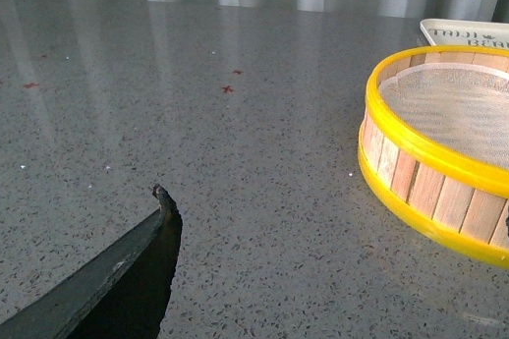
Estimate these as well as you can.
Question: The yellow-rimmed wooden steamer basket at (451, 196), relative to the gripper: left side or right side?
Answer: right

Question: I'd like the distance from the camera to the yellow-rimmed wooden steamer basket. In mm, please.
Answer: 235

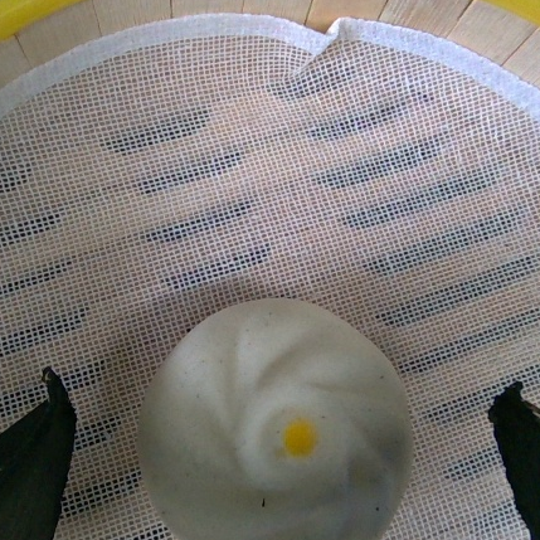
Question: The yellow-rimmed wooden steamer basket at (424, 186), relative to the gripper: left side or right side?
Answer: right

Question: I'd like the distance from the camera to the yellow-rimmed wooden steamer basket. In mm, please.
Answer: 134

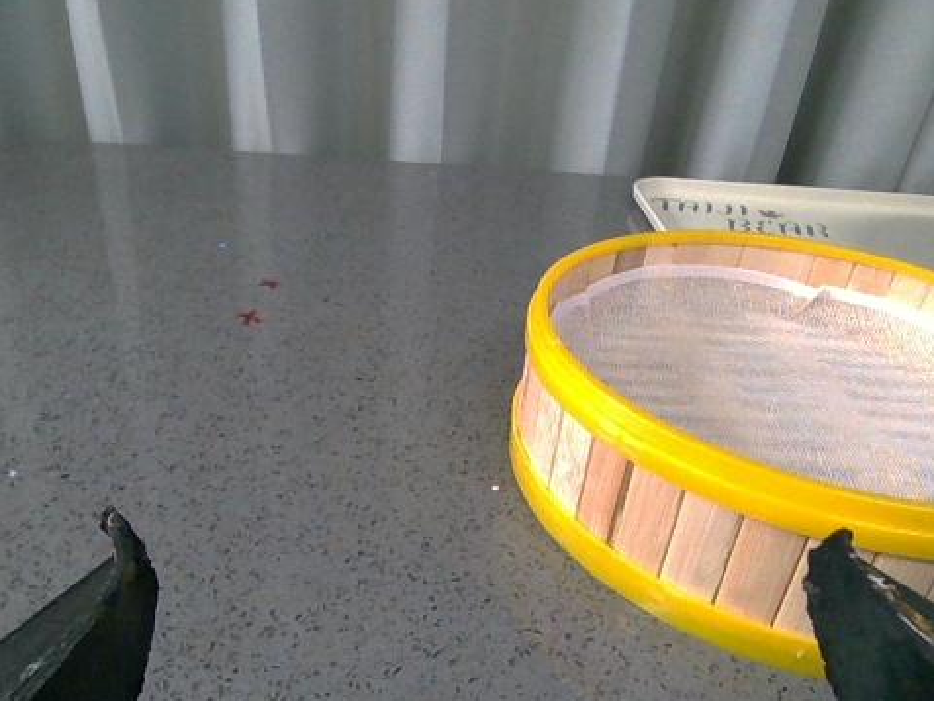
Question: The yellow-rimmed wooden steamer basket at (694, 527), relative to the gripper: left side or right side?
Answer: right

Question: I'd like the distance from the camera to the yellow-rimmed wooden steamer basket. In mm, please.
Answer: 235

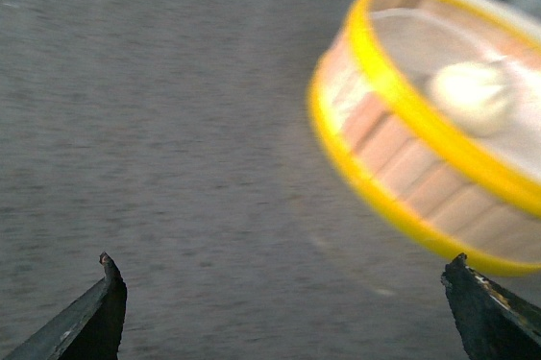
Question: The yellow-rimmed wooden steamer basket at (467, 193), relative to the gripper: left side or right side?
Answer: right

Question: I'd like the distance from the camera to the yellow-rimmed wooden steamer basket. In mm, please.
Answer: 193

